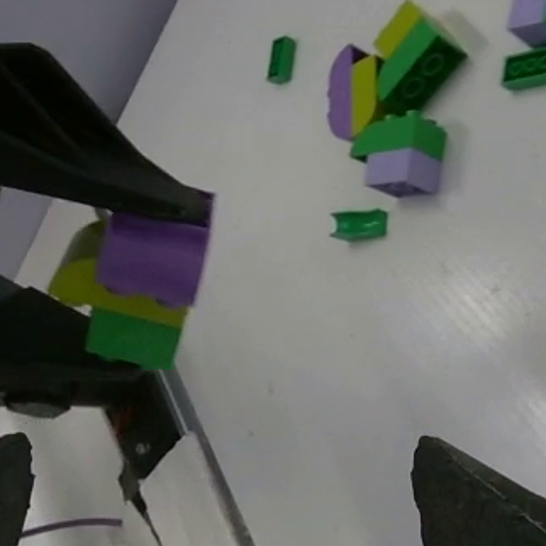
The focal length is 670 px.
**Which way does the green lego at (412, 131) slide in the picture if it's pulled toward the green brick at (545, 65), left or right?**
right

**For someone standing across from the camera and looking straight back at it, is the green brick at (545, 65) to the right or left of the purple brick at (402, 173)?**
left

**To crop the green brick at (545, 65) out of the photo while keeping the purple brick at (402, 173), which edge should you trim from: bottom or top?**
top

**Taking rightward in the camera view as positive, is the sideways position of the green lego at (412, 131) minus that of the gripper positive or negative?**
positive

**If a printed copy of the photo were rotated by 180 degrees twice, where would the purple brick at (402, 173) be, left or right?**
right

